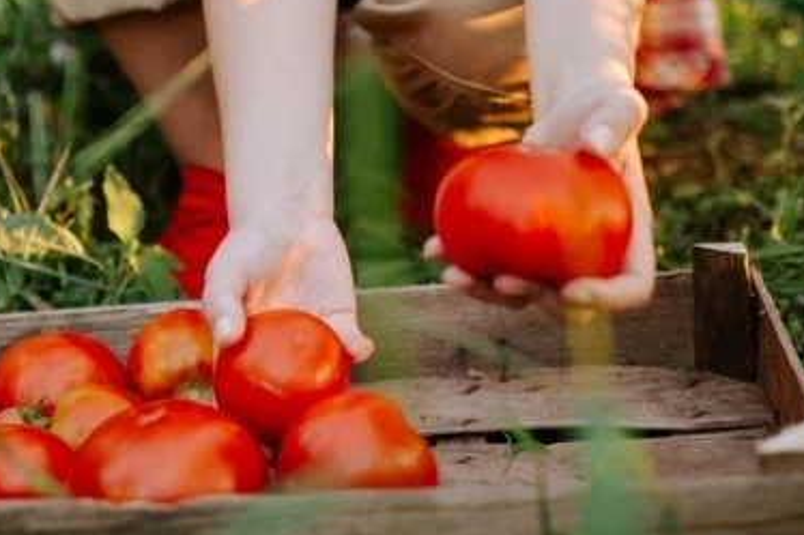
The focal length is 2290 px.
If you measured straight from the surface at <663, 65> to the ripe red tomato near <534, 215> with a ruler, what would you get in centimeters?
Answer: 44.4cm.
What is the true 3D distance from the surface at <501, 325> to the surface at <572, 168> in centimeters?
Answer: 23.8cm.
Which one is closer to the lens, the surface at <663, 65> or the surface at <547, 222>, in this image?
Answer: The surface at <547, 222>.
